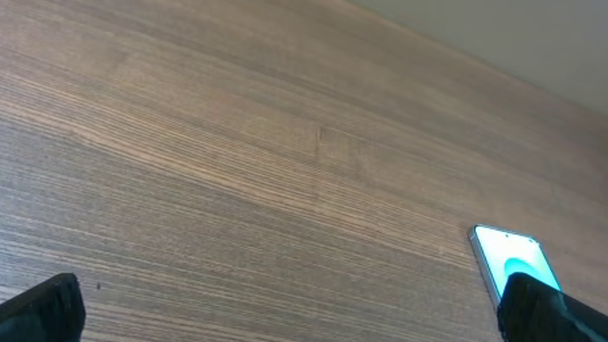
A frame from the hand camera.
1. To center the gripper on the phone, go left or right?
right
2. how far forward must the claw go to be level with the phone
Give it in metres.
0.200 m
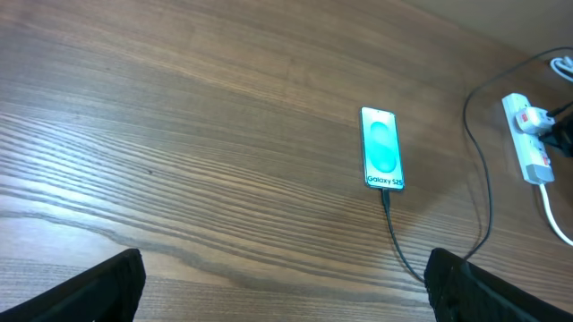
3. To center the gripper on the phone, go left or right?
right
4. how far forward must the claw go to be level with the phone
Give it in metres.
0.386 m
